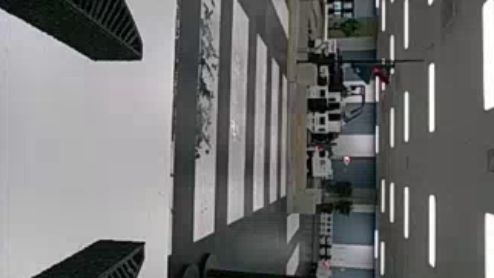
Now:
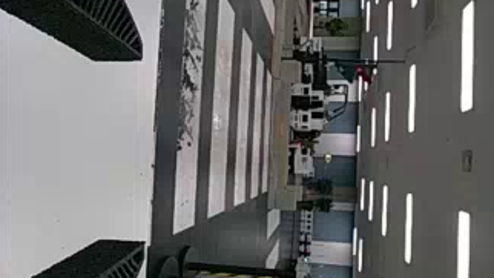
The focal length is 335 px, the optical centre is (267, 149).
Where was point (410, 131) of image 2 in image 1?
[430, 131]
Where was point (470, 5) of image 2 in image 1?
[490, 0]
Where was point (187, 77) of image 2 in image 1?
[204, 86]
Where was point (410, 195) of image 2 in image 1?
[432, 197]
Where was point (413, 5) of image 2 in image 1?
[430, 2]
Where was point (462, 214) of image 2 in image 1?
[489, 216]
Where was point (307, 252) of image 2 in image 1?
[328, 255]
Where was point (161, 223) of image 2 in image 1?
[182, 231]
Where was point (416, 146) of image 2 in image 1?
[437, 146]
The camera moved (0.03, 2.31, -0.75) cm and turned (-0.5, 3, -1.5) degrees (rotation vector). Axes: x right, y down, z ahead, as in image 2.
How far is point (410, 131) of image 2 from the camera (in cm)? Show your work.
In image 1: (430, 131)
Lens distortion: small
With the camera's turn undone = (430, 131) rotated by (0.5, -3, 1.5) degrees = (409, 132)
Shift in x = 409 - 410 = -1 px, too small to triangulate
Depth by eye ≈ 633.0 cm
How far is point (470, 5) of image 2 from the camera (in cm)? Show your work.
In image 1: (490, 0)
Lens distortion: small
With the camera's turn undone = (490, 0) rotated by (0.5, -3, 1.5) degrees = (470, 7)
Shift in y = 7 - 5 = 2 px, too small to triangulate
Depth by eye ≈ 383.2 cm
